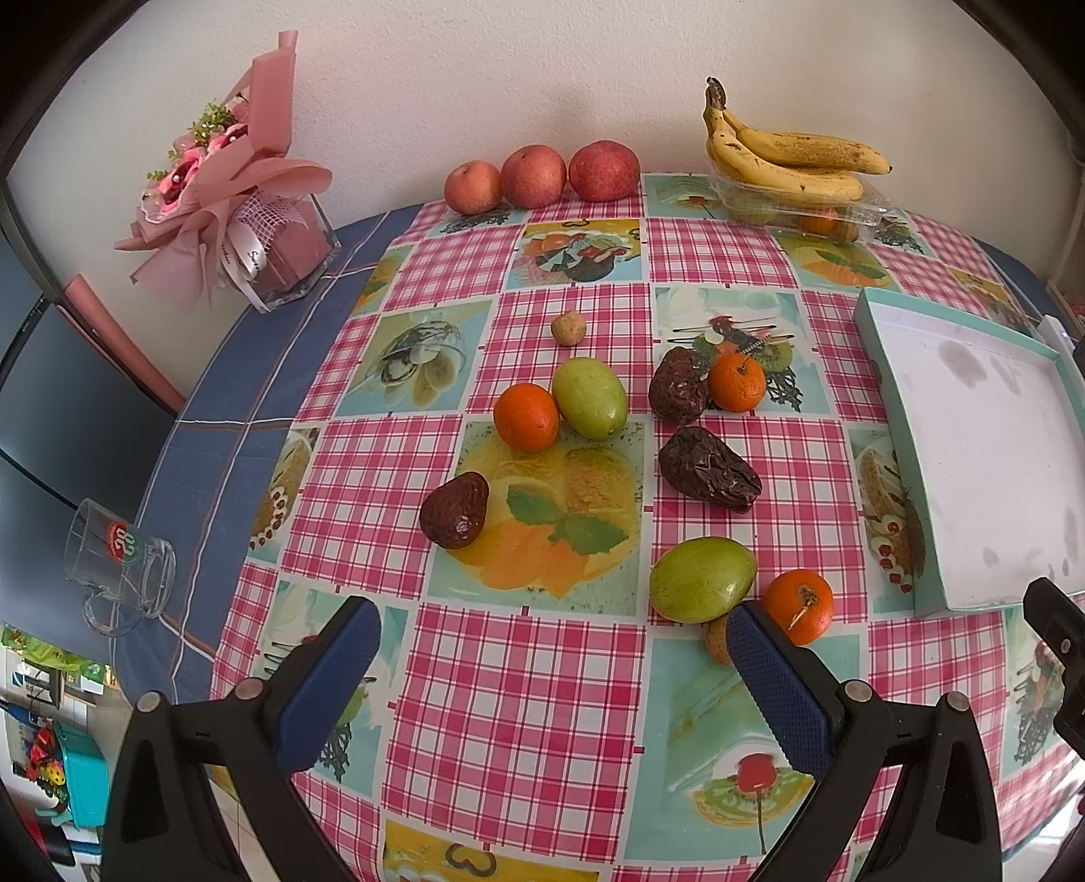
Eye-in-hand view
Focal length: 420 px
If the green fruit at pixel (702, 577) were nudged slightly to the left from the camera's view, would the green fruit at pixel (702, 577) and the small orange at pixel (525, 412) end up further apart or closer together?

closer together

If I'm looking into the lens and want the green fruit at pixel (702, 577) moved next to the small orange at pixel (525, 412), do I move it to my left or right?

right

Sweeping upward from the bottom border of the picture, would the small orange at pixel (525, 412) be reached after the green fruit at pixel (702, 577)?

yes

